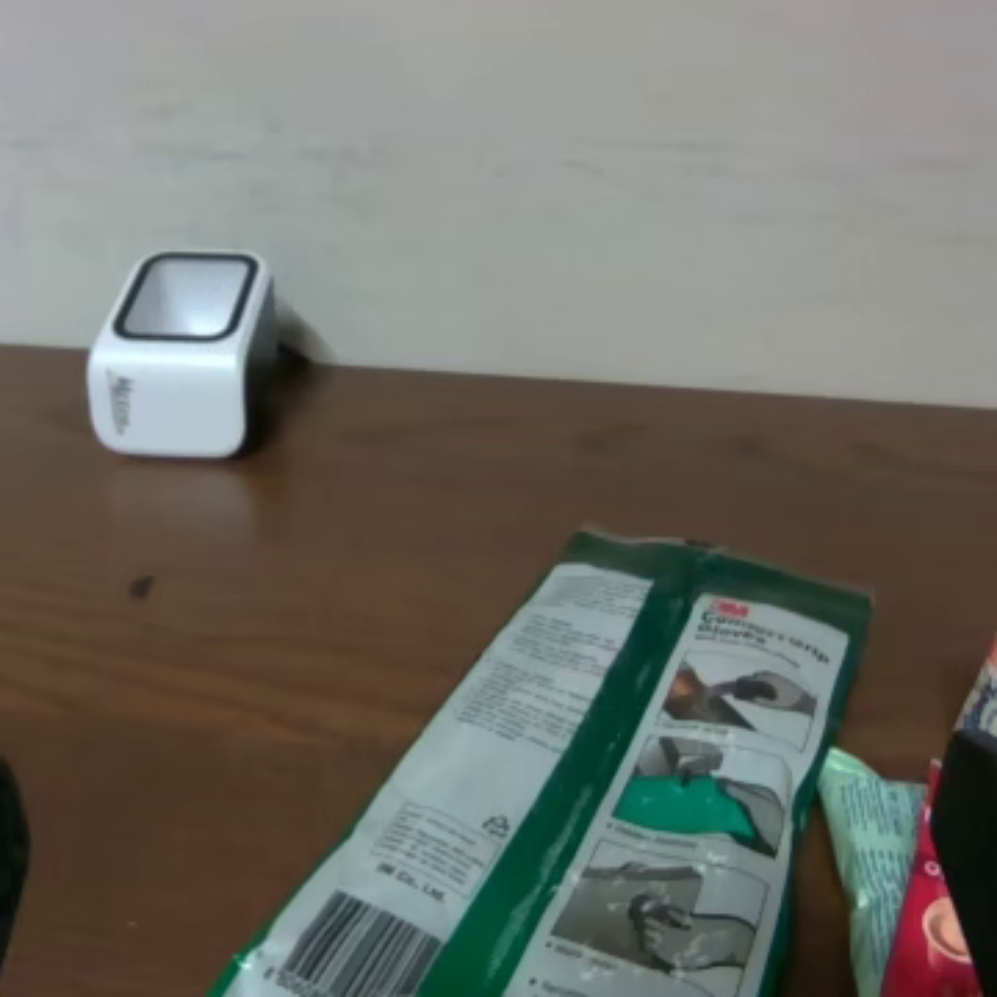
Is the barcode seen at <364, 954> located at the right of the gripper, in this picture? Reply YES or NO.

NO

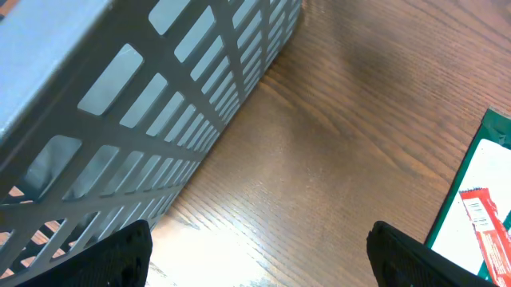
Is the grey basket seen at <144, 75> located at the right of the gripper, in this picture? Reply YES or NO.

NO

